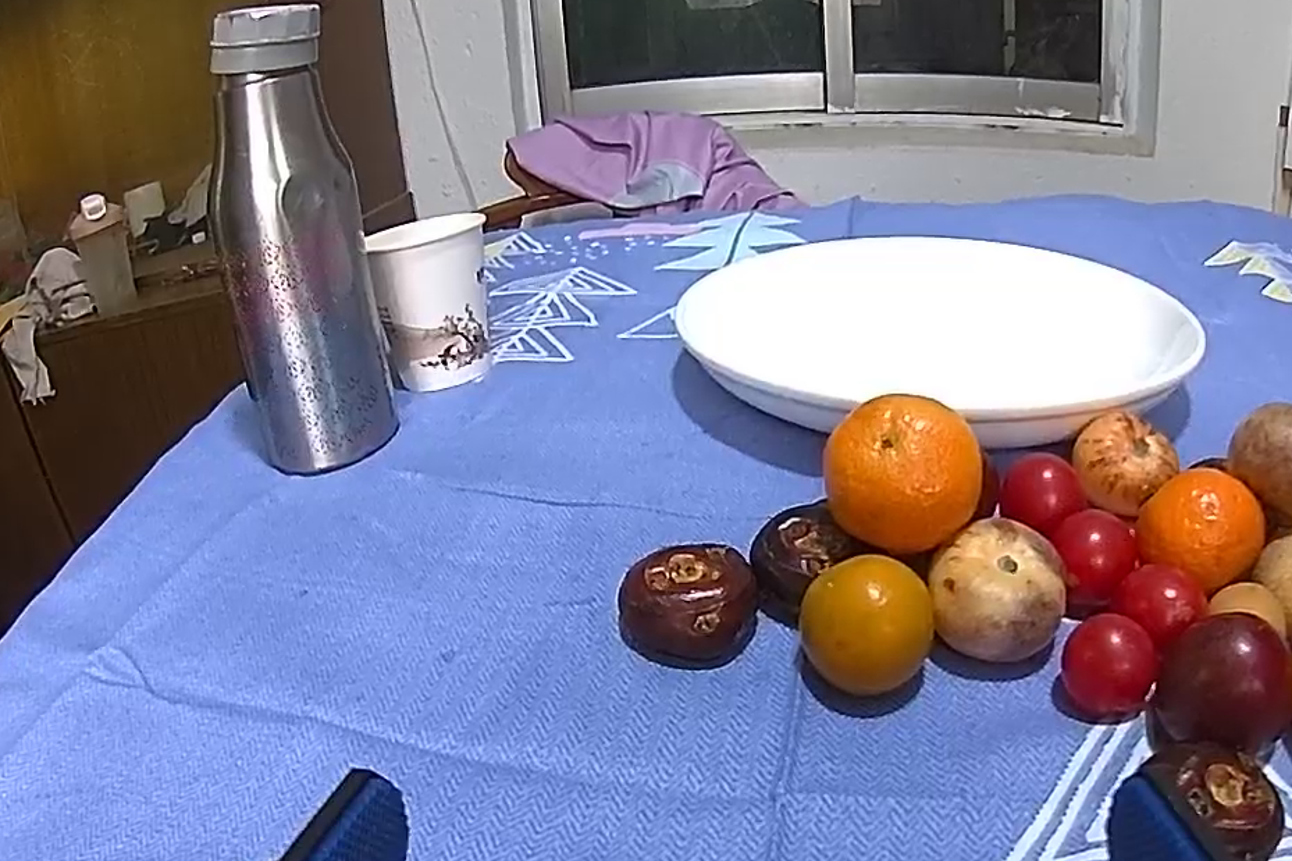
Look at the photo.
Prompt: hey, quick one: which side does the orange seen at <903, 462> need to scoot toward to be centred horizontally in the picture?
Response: left

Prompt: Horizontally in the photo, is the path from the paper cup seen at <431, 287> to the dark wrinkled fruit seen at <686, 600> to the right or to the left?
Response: right

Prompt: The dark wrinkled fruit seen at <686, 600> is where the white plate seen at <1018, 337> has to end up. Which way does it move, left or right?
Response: left

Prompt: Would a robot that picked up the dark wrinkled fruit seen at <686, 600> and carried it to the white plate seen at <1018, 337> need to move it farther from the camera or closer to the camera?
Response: farther

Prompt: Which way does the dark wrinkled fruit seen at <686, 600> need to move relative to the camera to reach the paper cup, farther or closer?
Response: farther

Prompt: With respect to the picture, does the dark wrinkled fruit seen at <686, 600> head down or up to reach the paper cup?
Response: up

